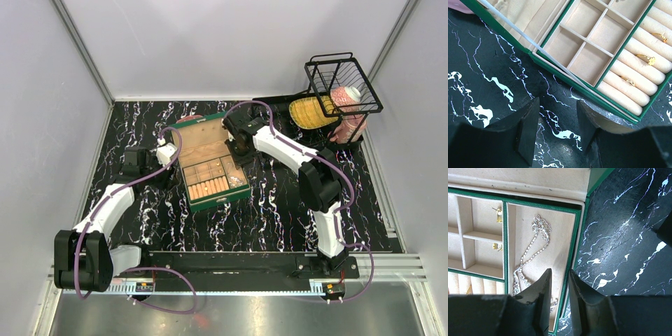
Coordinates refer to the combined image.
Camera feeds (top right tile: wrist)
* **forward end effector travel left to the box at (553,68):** 49 mm
